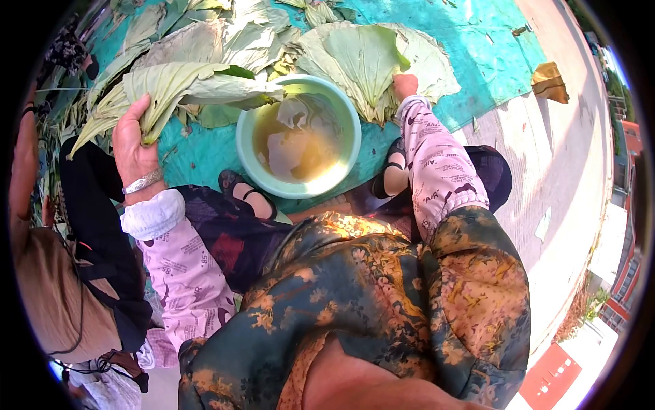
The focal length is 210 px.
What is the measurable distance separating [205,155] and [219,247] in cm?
46.1

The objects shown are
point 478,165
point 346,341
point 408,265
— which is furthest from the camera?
point 478,165

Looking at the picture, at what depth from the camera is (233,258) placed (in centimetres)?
31.5

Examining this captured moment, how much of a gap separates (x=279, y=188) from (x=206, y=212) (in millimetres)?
321

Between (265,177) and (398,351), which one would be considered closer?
(398,351)

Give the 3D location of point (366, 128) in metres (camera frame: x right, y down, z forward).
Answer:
(0.128, -0.253, 0.664)

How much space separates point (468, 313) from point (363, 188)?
0.59 meters

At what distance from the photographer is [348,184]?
673 millimetres

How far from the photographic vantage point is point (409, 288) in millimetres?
181

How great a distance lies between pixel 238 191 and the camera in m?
0.60

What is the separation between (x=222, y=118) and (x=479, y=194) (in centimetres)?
69.5

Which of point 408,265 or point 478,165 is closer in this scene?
point 408,265

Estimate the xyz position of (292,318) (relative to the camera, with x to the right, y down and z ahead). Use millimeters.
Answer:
(-43, 135, 219)

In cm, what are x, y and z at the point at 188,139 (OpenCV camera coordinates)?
(-49.0, -22.4, 58.5)

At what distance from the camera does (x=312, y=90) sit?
21.31 inches

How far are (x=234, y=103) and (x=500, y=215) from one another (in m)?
1.18

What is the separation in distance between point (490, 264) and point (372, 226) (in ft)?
0.74

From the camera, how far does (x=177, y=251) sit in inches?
8.22

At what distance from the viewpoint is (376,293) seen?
7.67 inches

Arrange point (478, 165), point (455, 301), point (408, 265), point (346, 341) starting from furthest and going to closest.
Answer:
point (478, 165) > point (408, 265) > point (346, 341) > point (455, 301)

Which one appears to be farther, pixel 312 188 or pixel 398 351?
pixel 312 188

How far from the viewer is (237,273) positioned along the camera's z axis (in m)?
0.33

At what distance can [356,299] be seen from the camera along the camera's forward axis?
0.21 meters
